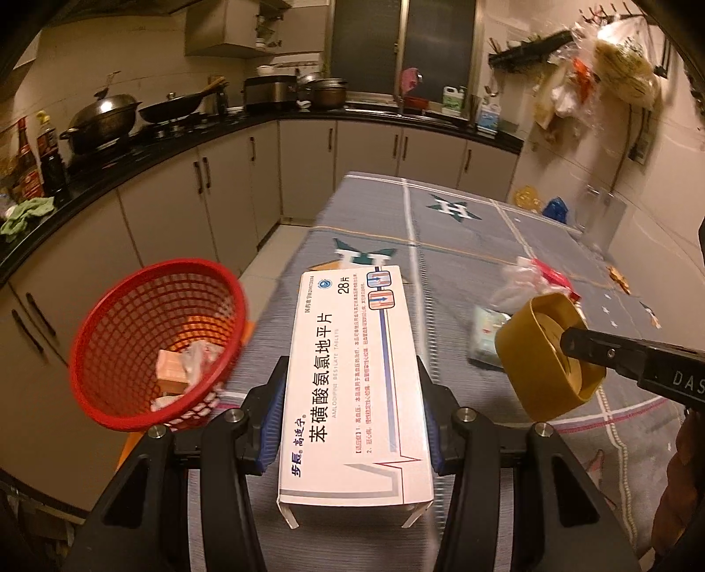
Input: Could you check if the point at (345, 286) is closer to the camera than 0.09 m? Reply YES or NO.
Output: NO
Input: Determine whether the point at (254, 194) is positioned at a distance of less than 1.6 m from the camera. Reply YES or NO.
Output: YES
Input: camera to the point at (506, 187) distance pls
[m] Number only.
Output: 1.330
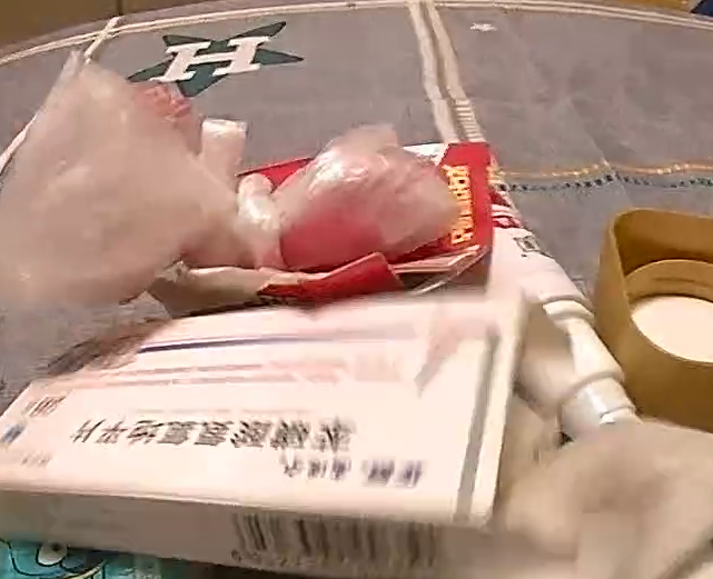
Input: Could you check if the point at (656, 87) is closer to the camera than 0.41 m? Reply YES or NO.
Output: YES
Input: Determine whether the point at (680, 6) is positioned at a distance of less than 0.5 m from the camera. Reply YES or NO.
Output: NO
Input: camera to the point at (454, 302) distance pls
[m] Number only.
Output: 0.133
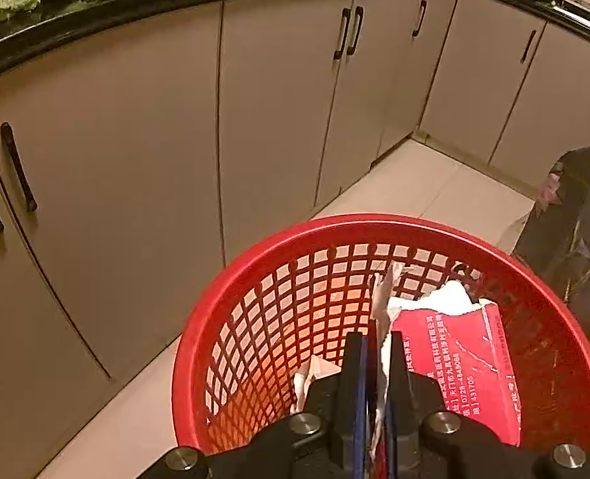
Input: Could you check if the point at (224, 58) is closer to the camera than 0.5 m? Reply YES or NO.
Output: NO
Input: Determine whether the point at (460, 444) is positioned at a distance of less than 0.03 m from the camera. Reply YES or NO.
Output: NO
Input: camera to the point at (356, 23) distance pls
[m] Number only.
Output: 0.848
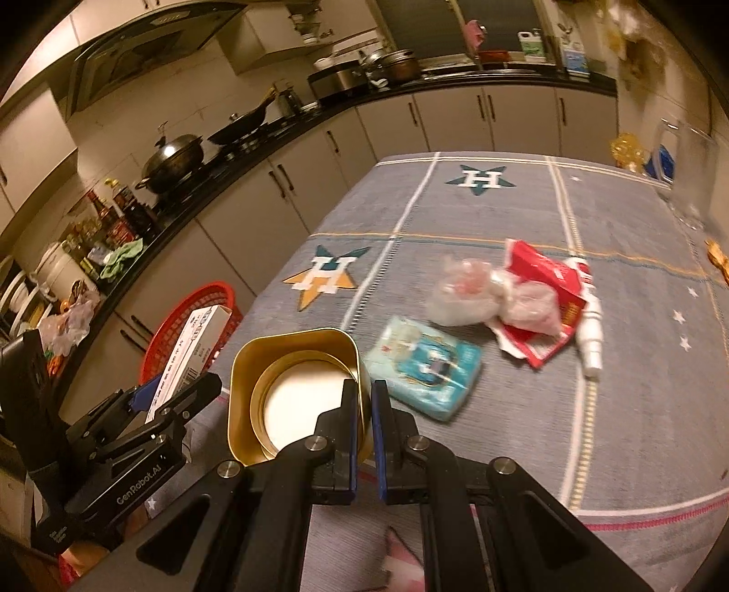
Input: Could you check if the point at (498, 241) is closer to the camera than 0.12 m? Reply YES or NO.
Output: NO
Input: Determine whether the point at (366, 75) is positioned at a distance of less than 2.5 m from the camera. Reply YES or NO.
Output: YES
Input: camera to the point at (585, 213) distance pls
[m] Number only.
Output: 0.240
